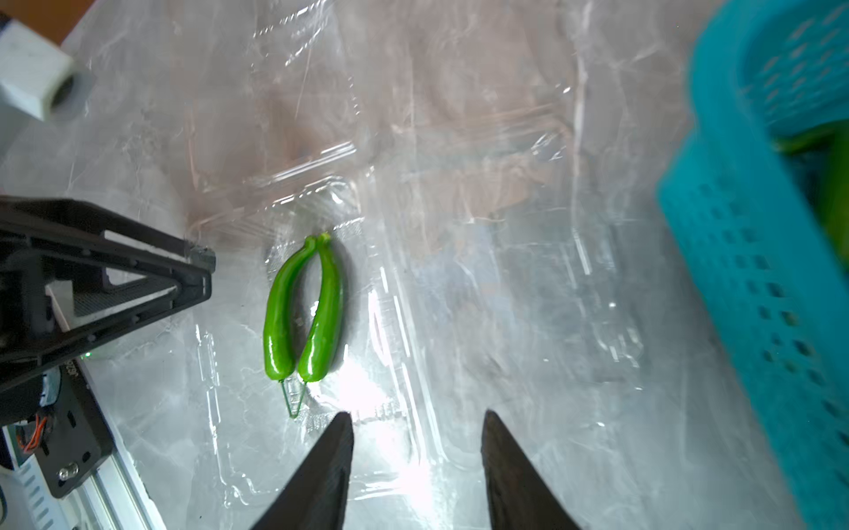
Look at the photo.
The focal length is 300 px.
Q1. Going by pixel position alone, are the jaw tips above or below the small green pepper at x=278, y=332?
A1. below

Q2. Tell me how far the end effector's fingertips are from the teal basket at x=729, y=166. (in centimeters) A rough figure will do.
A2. 13 cm

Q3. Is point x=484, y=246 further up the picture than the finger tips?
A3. yes

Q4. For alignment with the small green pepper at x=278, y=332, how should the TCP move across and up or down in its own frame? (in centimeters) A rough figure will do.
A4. 10 cm to the left and 6 cm down

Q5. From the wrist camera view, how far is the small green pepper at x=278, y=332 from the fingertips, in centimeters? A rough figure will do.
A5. 16 cm

